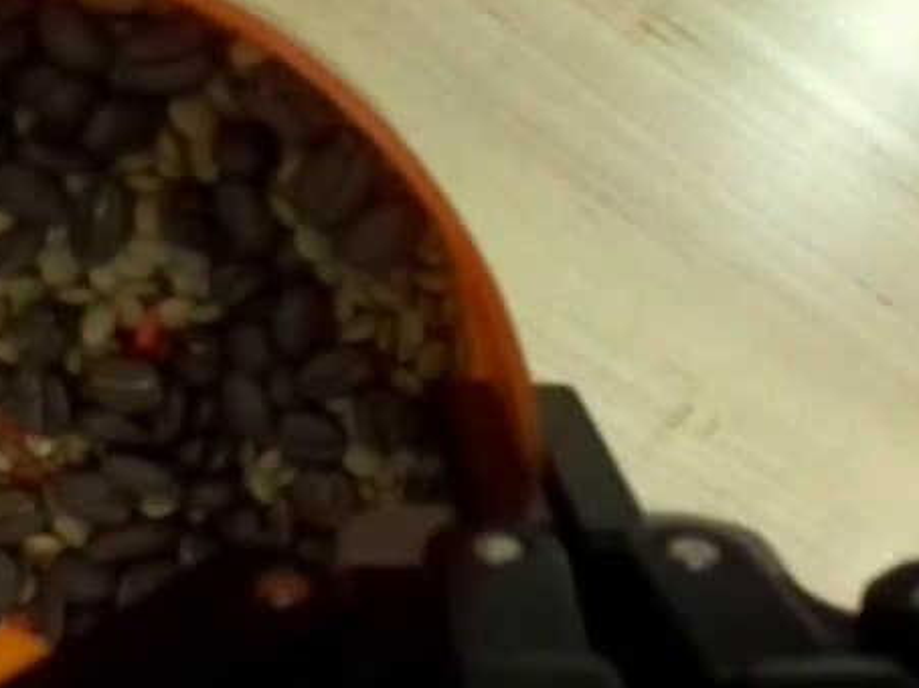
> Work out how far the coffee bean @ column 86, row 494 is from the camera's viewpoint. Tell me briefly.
7.8 in or so.
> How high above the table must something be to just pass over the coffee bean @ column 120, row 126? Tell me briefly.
Its top is 4.3 in up.
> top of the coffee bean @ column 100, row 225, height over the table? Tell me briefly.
It reaches 4.4 in.
